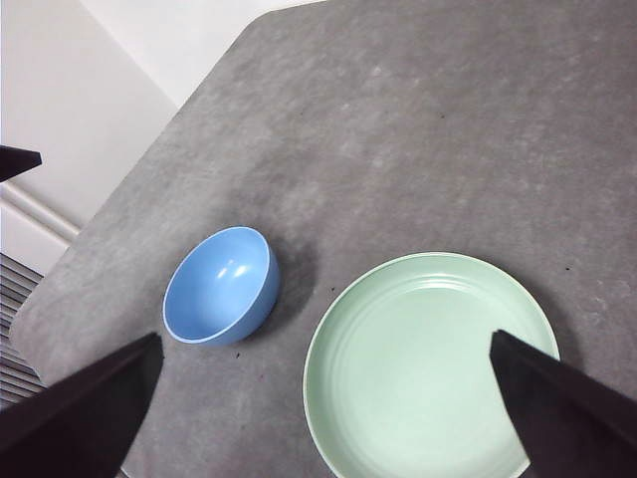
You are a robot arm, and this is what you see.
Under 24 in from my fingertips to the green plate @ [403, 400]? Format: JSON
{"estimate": true}
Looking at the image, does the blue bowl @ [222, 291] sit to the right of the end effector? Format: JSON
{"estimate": false}
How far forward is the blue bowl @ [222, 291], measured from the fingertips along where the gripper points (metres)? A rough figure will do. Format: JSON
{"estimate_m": 0.36}
